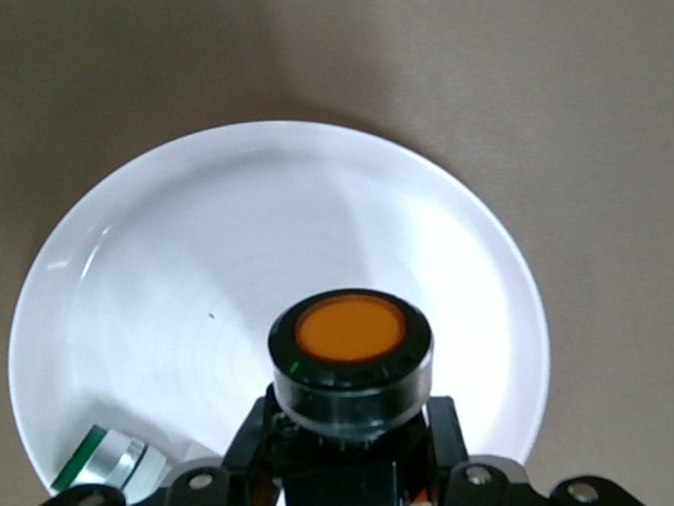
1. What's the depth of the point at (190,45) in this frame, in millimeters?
Around 192 mm.
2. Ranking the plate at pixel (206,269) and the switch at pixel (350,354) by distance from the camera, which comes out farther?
The plate.
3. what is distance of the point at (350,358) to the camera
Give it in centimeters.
Around 12.6 cm.
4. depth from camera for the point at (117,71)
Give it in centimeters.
Around 19.5 cm.
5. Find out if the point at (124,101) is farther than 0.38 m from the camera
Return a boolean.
False
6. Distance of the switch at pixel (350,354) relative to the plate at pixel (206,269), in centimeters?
Around 10.1 cm.
